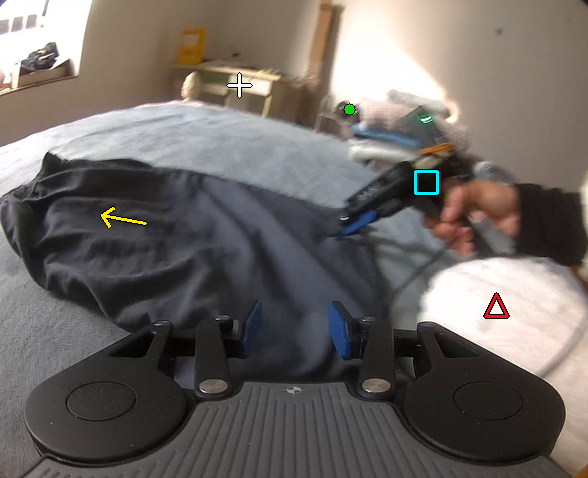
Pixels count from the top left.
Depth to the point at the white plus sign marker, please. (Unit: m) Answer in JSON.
{"result_m": 1.366}
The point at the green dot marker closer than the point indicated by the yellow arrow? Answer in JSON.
{"result": false}
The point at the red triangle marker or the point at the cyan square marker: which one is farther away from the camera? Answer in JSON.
{"result": "point at the cyan square marker"}
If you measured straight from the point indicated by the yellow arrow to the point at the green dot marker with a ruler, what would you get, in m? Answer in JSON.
{"result_m": 1.538}
